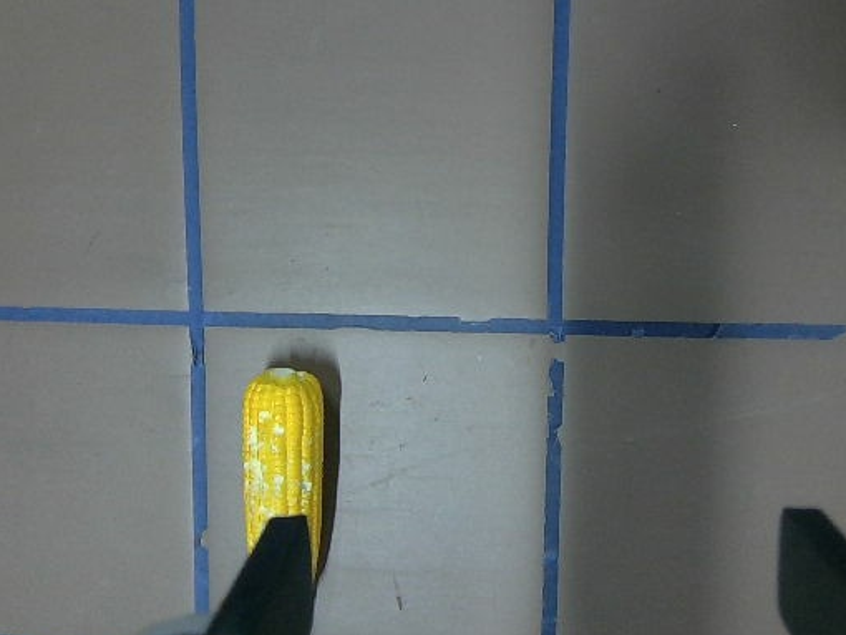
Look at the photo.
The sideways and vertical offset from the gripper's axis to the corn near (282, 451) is 13.4 cm left and 9.7 cm down.
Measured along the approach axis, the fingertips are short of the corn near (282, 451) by 29.9 cm.
